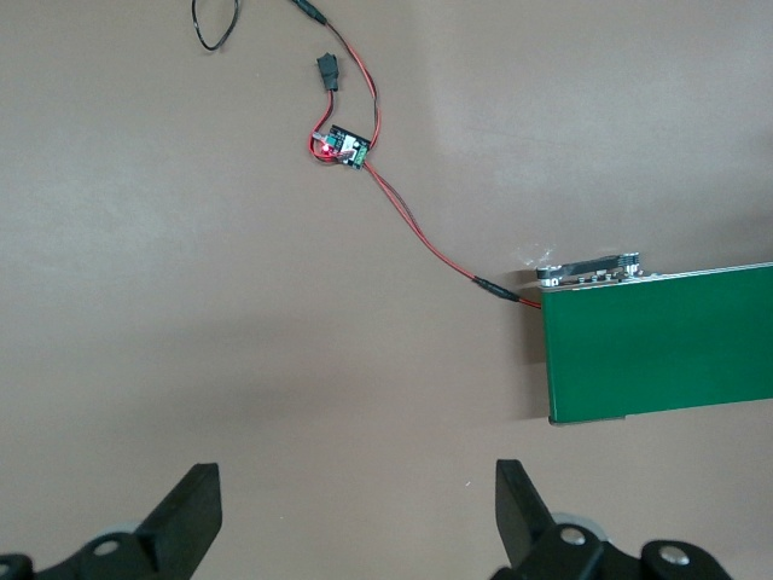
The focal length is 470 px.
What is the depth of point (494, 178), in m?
0.549
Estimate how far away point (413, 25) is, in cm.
52.6
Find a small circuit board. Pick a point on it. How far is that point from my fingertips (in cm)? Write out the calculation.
Where the fingertips would meet: at (361, 472), depth ≈ 16.4 cm
Small circuit board: at (347, 145), depth ≈ 53.8 cm
Ahead = object depth - fingertip depth = 53.8 - 16.4 = 37.4 cm
Right of the fingertips ≈ -3.9 cm
Down from the fingertips ≈ -23.4 cm
Total distance = √(ahead² + right² + down²) = √(37.4² + (-3.9)² + (-23.4)²) = 44.3 cm
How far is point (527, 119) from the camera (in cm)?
53.9
